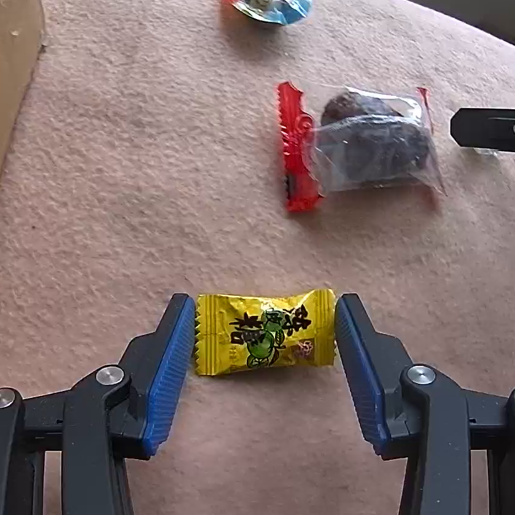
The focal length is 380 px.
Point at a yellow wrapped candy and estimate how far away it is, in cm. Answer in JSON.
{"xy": [264, 333], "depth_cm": 11.9}
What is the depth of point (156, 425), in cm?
7.0
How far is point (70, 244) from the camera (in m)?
0.12
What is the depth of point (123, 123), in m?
0.14
